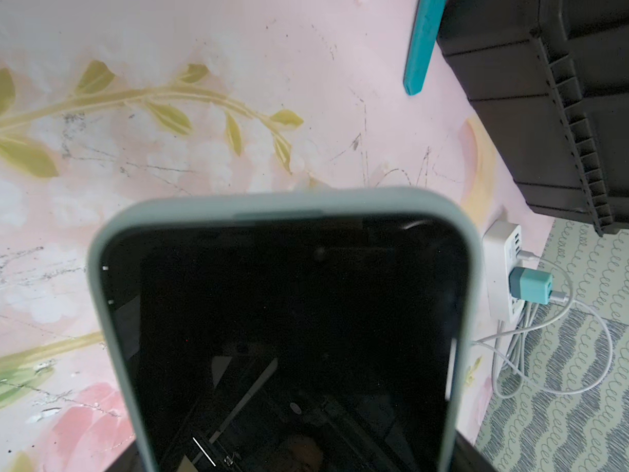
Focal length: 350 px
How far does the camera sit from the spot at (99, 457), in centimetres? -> 21.8 cm
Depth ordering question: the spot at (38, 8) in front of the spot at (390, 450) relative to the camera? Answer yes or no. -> no
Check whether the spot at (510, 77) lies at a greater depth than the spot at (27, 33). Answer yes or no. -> yes
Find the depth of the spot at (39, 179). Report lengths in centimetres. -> 17.7 cm
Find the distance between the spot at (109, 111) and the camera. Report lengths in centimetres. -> 19.3 cm
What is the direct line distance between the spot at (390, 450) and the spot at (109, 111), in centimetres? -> 20.8 cm
